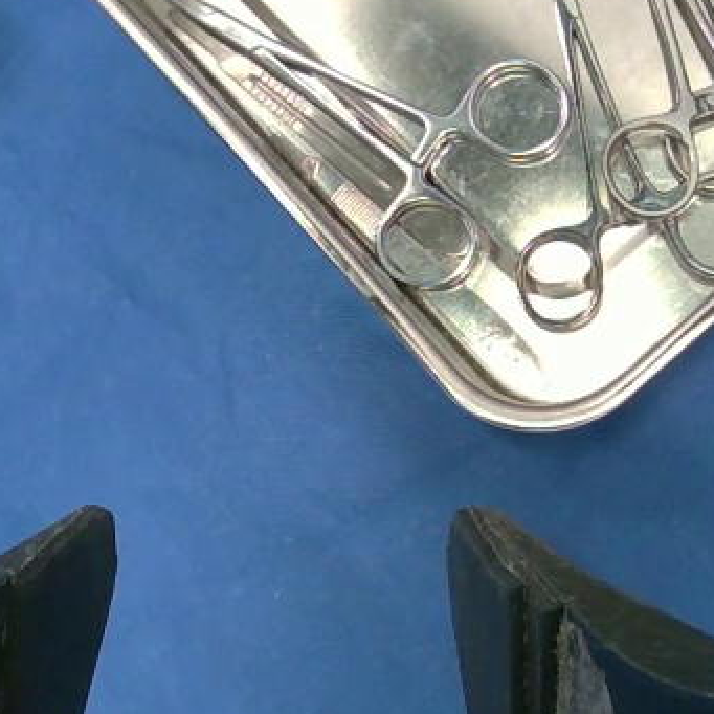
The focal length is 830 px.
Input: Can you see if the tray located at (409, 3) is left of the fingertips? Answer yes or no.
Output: no
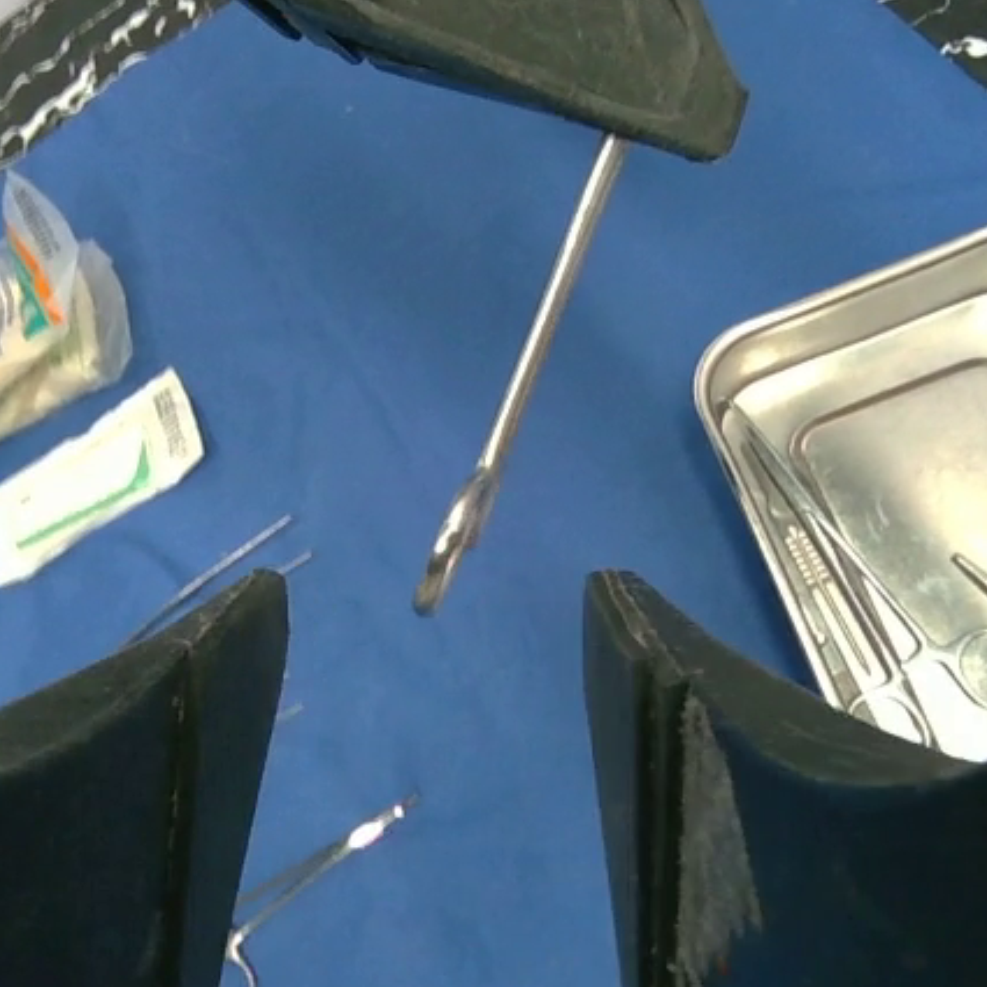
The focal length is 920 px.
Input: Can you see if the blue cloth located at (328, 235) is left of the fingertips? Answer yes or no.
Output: yes
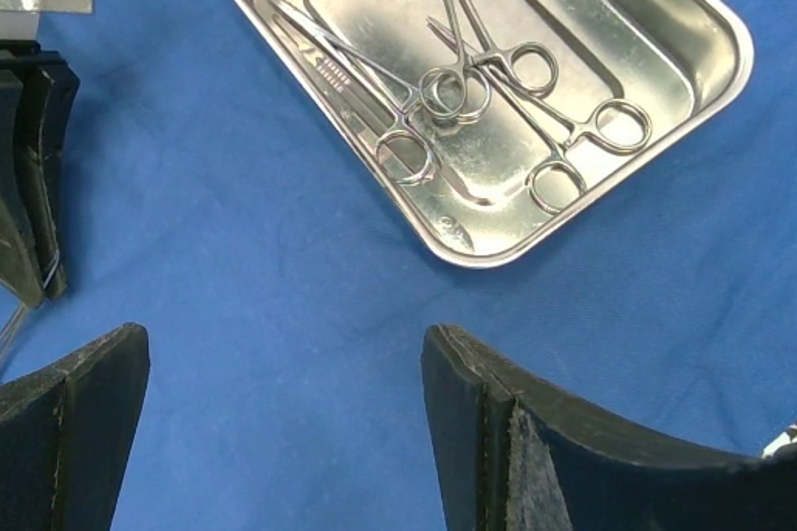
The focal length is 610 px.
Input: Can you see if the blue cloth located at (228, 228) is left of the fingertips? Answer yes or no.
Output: yes
